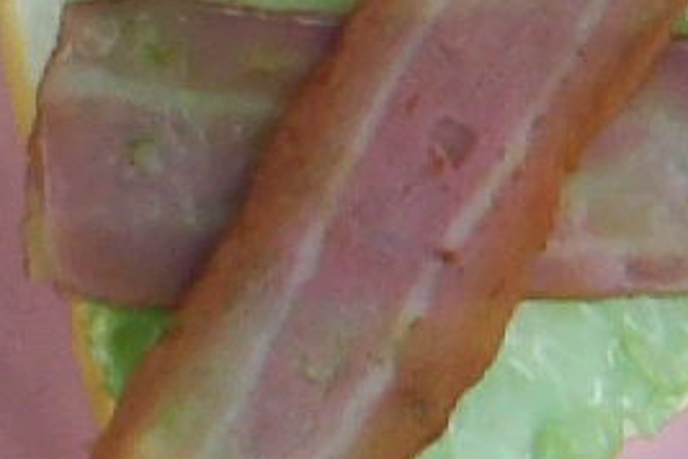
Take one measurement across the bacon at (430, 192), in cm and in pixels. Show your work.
True span ≈ 4.4 cm
Endpoints: (284, 113), (538, 251)
Apparent span = √((538 - 284)² + (251 - 113)²) = 289 px
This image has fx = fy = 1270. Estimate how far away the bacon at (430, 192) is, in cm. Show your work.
Depth = focal length · true span / apparent span = 1270 · 4.4 / 289 = 19.3 cm
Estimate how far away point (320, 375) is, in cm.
18.0
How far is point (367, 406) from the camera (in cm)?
18.3
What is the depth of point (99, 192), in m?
0.175
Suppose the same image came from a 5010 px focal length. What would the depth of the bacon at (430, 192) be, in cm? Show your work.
Depth = focal length · true span / apparent span = 5010 · 4.4 / 289 = 76.3 cm
